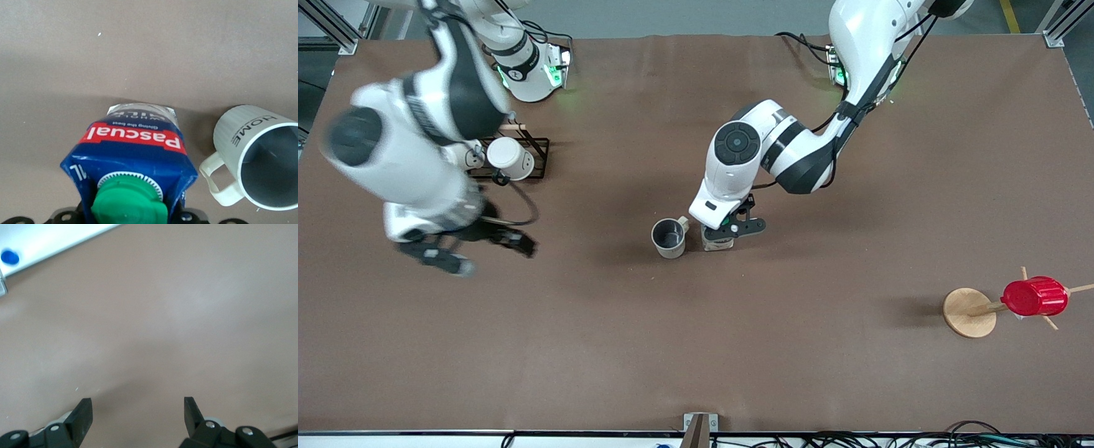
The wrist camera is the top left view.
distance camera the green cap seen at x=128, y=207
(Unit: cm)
11.1

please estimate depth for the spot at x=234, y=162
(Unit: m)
0.218

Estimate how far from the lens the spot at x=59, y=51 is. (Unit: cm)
28.1

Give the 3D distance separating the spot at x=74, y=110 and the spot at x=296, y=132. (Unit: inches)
9.2

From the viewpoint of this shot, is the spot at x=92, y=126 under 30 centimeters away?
yes

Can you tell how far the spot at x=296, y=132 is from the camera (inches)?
9.5

